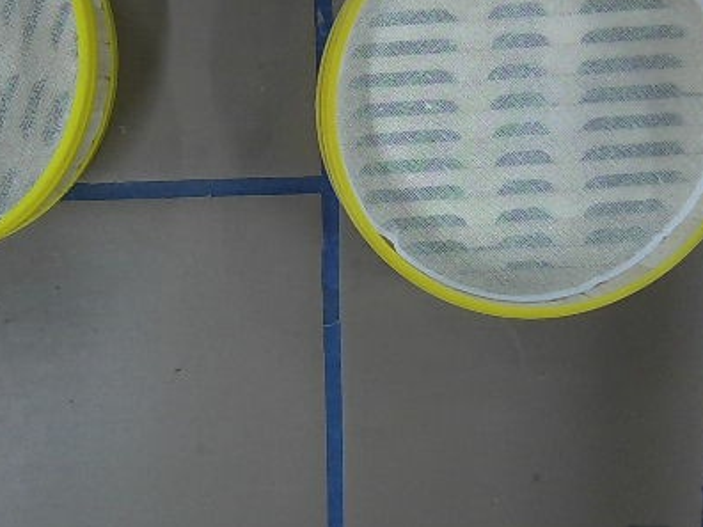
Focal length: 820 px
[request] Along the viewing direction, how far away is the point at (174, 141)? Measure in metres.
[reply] 0.456 m.
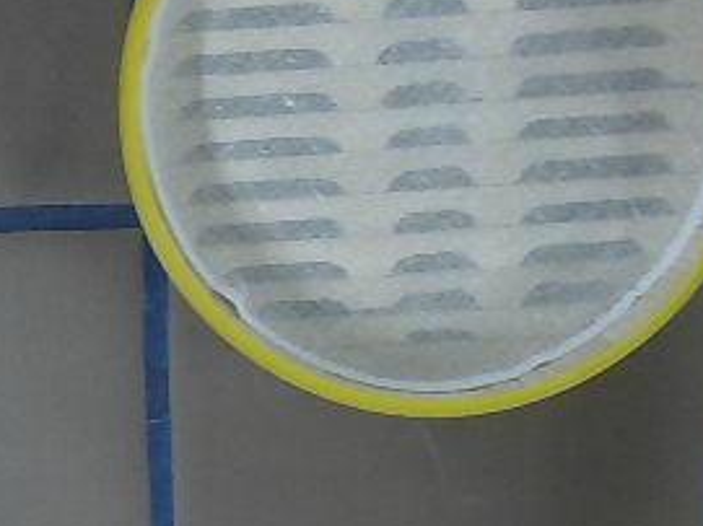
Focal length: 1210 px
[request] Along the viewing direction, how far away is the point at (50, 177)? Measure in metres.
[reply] 0.456 m.
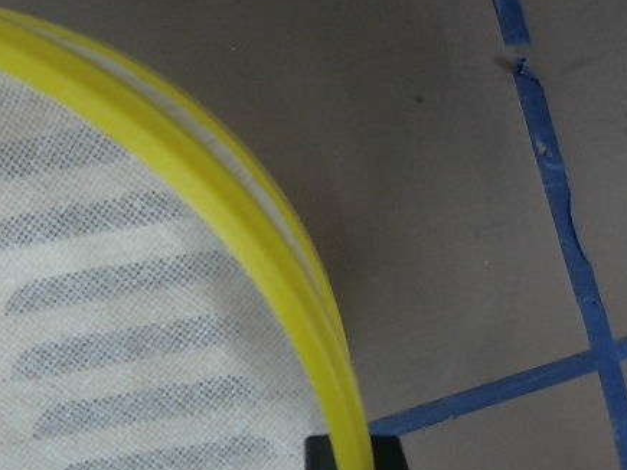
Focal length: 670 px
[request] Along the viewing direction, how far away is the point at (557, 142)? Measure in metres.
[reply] 0.264 m.
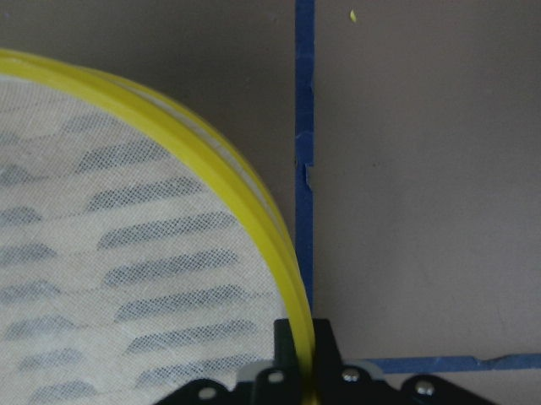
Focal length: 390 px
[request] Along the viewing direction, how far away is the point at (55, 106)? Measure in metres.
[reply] 0.145 m.
